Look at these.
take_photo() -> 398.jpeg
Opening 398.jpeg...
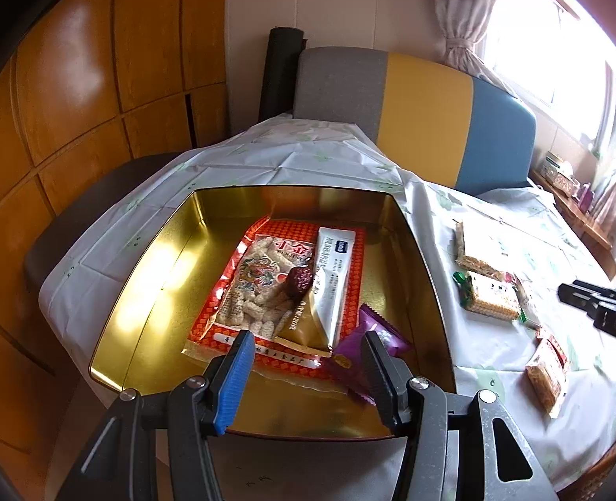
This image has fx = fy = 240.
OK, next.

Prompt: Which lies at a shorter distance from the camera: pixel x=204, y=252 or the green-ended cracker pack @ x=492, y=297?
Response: green-ended cracker pack @ x=492, y=297

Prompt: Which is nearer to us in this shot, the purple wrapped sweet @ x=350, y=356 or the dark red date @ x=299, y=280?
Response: purple wrapped sweet

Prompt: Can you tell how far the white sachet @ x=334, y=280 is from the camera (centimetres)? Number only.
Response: 22.5

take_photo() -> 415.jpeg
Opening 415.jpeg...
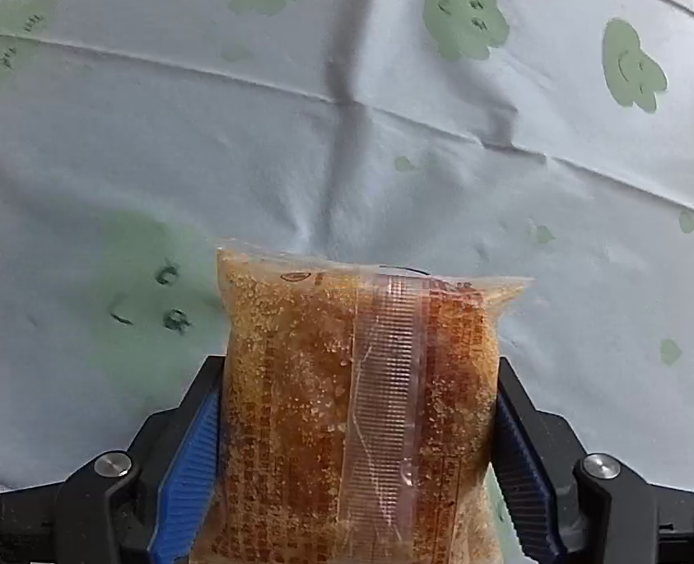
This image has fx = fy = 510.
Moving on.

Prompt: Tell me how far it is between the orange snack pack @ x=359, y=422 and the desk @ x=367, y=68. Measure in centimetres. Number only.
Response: 14.9

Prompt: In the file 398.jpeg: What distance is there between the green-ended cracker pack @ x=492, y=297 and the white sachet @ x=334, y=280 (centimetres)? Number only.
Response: 19.3

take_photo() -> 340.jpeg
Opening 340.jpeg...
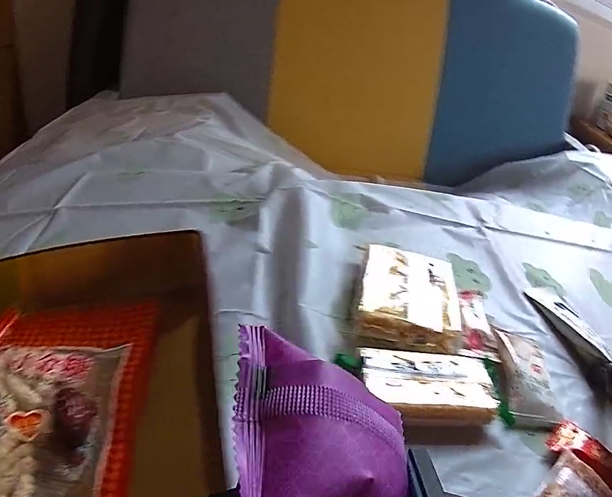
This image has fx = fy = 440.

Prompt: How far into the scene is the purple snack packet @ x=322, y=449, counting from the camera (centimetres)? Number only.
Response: 8.0

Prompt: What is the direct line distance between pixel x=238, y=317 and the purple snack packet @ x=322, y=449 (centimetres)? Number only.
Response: 23.4

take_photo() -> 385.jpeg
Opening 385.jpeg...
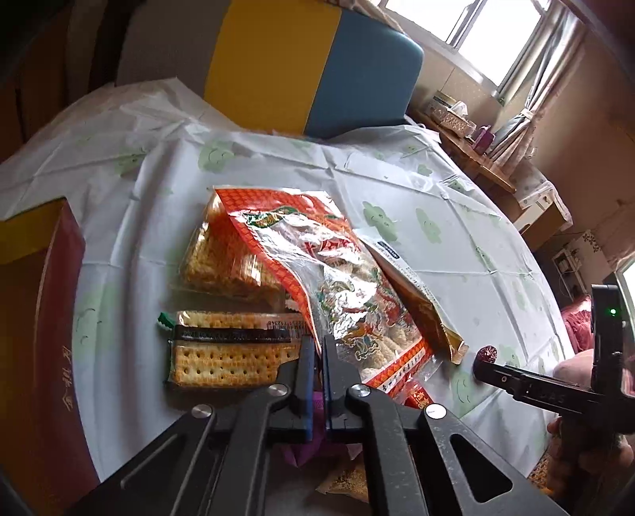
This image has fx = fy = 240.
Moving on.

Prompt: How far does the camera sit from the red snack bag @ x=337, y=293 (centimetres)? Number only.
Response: 15.9

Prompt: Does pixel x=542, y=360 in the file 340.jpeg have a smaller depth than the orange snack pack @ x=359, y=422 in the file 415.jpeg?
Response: No

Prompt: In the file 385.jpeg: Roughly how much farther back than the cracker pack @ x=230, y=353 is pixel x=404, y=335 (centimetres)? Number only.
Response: 4.0

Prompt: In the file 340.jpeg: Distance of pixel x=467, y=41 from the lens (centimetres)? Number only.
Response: 90.4

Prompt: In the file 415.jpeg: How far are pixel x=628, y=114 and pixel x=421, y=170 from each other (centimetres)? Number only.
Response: 12.0

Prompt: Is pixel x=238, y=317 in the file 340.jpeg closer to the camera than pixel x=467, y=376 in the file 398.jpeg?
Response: No

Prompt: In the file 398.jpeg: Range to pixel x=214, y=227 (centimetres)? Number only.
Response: 32.3

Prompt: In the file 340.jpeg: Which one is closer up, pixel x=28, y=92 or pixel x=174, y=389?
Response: pixel x=174, y=389

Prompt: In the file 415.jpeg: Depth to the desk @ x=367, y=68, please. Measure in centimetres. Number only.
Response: 19.4

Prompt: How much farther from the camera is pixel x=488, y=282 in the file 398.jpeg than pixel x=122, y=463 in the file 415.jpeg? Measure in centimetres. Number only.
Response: 15.9

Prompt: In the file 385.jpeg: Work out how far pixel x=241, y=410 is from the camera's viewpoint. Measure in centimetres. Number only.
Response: 6.6

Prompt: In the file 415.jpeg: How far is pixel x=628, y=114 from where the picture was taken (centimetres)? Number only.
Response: 21.0

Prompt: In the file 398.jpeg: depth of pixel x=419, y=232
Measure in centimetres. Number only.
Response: 32.5

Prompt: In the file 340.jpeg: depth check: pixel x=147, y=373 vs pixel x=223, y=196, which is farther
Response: pixel x=223, y=196

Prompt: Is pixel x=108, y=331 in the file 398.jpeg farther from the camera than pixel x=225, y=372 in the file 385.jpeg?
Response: Yes

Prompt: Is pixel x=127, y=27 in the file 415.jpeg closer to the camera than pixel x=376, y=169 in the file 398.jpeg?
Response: Yes

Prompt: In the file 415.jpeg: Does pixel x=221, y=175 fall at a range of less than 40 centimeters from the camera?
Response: Yes

